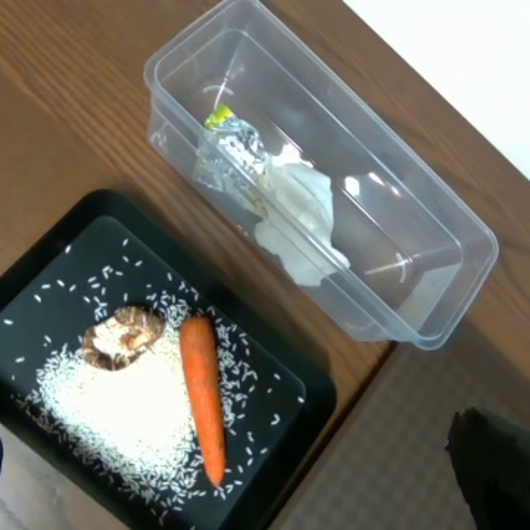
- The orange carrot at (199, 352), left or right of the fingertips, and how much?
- 0.9 inches to the left
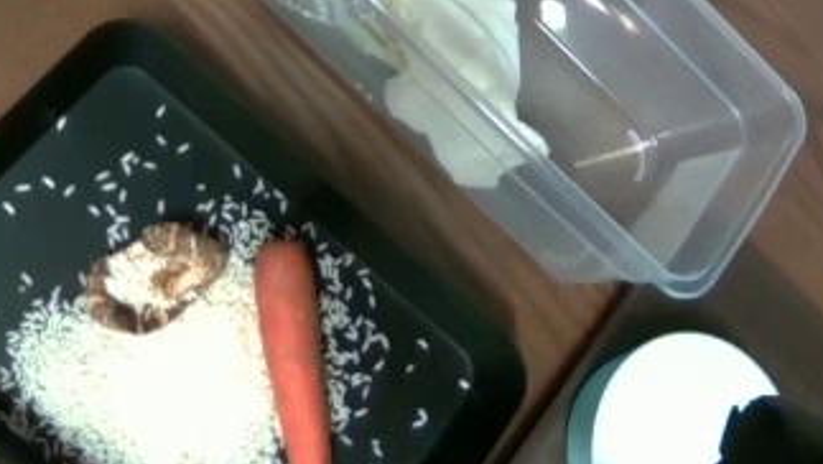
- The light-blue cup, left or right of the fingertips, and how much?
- 6.8 inches to the right
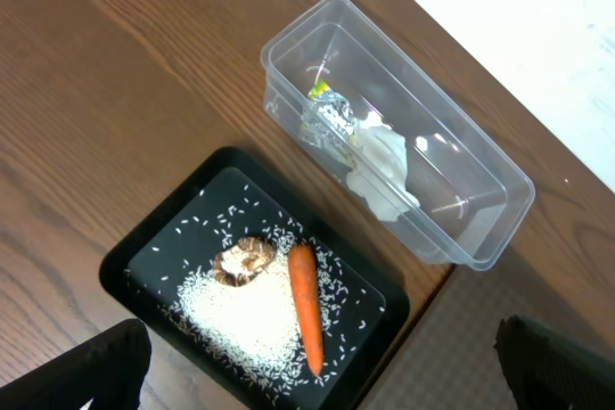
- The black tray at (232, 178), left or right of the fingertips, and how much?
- 4.1 inches to the left
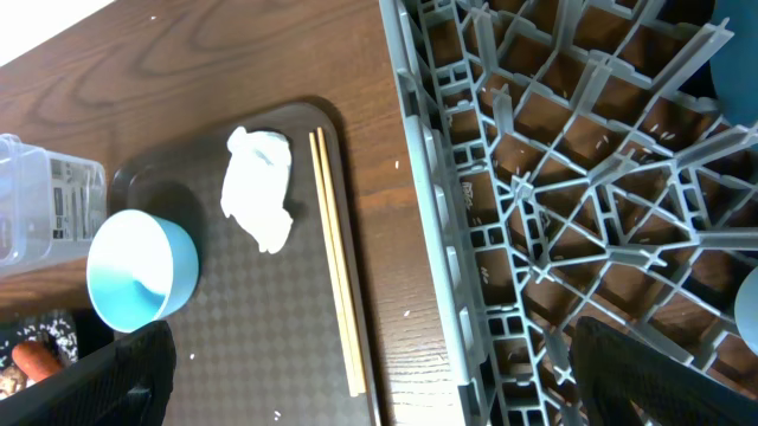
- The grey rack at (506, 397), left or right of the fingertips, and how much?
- 3.8 inches to the right
